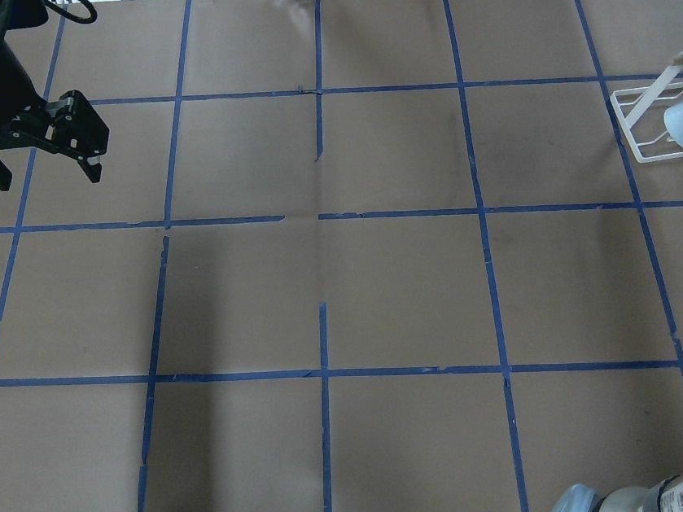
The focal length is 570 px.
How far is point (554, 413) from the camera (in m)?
0.746
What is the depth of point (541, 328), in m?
0.798
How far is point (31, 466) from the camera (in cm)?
75.6
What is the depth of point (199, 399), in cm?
77.7
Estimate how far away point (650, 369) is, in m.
0.767
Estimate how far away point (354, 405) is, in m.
0.767
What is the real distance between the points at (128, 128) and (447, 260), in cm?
57.6
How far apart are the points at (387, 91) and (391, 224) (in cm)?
25.2
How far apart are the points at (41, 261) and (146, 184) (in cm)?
19.8
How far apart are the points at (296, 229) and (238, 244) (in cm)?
9.2
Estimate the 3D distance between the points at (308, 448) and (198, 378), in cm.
17.9
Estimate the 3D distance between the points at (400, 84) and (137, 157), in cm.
46.3
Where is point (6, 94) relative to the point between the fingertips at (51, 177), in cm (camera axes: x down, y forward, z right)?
-5.4, -12.9, 2.3
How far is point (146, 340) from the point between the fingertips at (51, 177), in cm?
33.0
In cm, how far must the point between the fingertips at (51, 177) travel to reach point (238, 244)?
34.5
